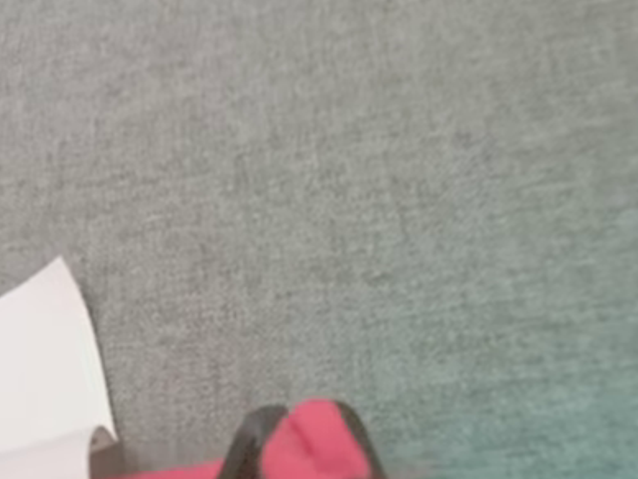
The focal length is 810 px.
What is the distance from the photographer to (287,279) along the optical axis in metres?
0.12

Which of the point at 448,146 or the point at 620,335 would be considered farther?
the point at 448,146

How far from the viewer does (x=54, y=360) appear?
126 millimetres

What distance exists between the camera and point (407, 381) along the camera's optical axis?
0.364 ft

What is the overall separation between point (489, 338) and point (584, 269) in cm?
1.6

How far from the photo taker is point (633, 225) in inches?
4.56

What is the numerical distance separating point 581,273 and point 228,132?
0.212ft

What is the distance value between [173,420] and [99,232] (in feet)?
0.13

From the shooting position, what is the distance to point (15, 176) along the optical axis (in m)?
0.15

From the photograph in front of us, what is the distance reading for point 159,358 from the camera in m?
0.12

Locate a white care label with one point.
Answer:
(17,432)

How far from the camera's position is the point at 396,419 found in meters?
0.11

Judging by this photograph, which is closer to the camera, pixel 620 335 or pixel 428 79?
pixel 620 335

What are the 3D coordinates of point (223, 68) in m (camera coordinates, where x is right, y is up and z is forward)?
(-0.018, 0.031, 0.154)

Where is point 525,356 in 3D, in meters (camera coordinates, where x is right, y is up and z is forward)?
(0.028, -0.016, 0.109)

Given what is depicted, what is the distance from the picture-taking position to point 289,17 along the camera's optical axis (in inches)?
6.20
